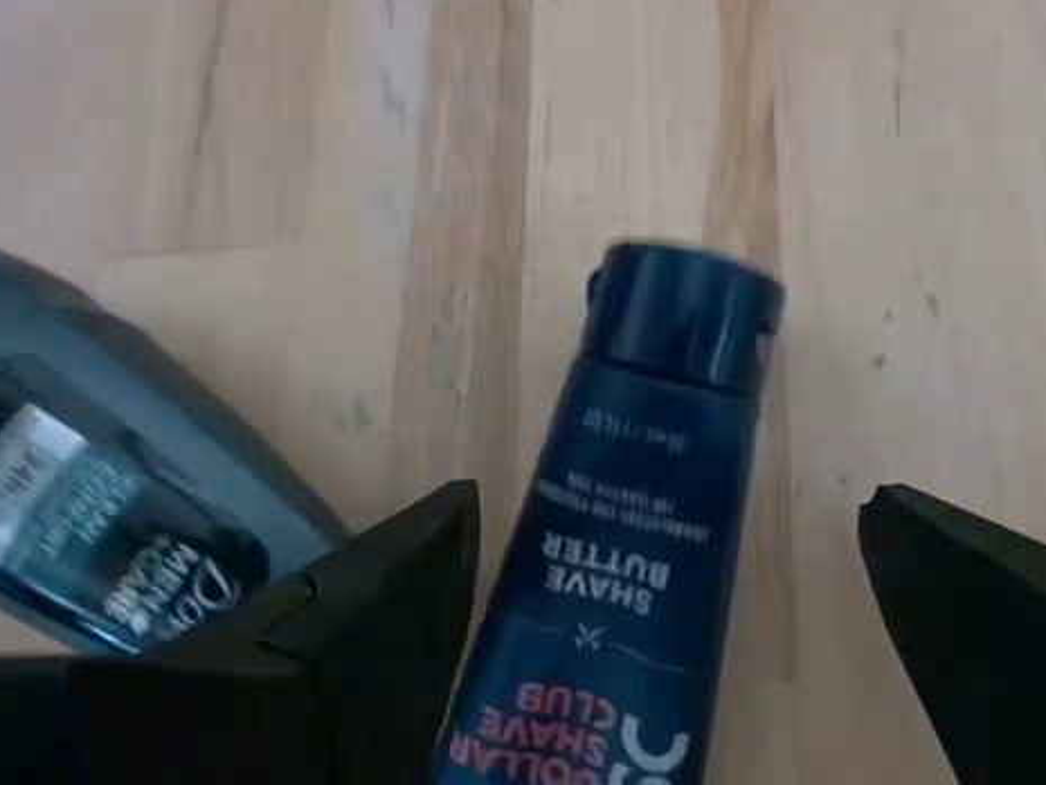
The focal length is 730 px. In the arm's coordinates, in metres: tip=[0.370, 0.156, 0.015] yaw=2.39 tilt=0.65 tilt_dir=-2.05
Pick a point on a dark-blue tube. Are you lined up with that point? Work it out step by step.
Dark-blue tube: at (606, 536)
Going straight down, the gripper lands at: (670, 512)
Gap right in the image ≈ -0.009 m
Gap up in the image ≈ -0.004 m
Image right, in the arm's axes = (cos(yaw), sin(yaw)) = (cos(2.39), sin(2.39)) = (-0.731, 0.683)
Image up, in the arm's axes = (-sin(yaw), cos(yaw)) = (-0.683, -0.731)
Move = gap right * image right + gap up * image up = -0.009 * (-0.731, 0.683) + (-0.004) * (-0.683, -0.731) = (0.009, -0.003) m
Target = tip + move = (0.370, 0.156) + (0.009, -0.003) = (0.379, 0.153) m
Distance to move = sqrt(0.009^2 + (-0.003)^2) = 0.009 m
Lined up (within 0.02 m)? 0.009 < 0.02, so yes
